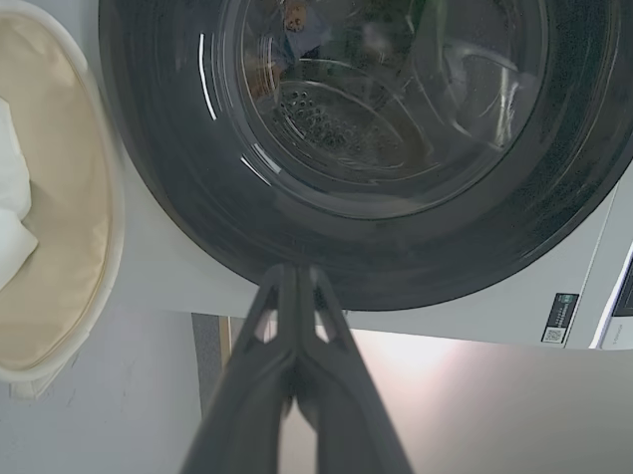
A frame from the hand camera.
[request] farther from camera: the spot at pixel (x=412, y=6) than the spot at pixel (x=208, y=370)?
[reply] no
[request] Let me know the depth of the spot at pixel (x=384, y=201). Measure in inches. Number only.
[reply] 20.5
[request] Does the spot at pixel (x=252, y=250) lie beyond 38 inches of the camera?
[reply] no
